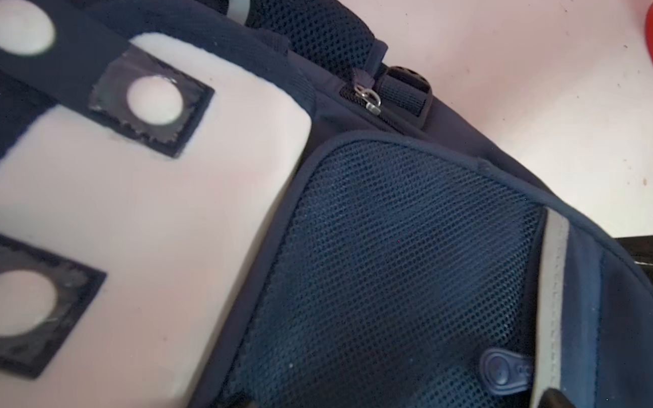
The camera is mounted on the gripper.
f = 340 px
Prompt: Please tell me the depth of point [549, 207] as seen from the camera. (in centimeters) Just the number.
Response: 12.6

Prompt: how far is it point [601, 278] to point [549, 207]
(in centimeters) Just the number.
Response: 3.4

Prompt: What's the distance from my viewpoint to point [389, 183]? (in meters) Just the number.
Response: 0.124

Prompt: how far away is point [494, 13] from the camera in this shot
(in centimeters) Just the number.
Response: 29.3

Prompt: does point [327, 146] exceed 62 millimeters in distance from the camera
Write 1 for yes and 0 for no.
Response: 1

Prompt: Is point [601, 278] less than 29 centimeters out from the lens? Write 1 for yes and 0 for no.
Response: 1

